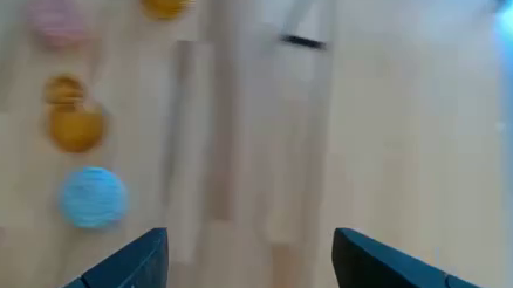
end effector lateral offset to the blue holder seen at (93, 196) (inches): left 5.5
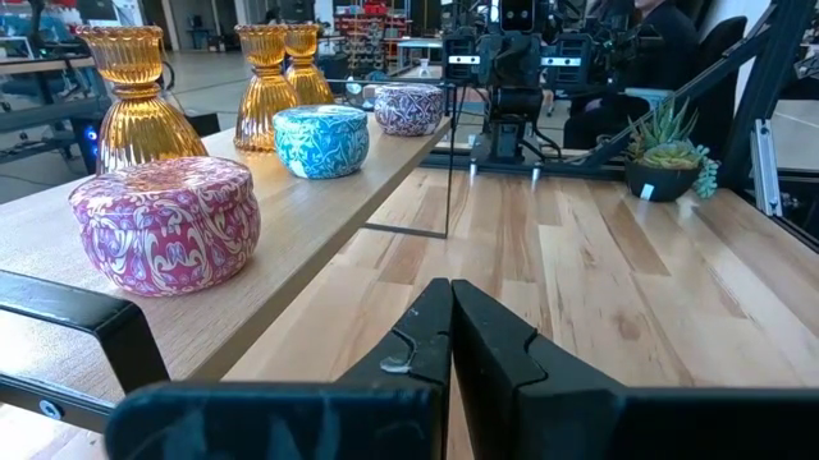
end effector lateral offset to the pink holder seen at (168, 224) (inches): left 3.7
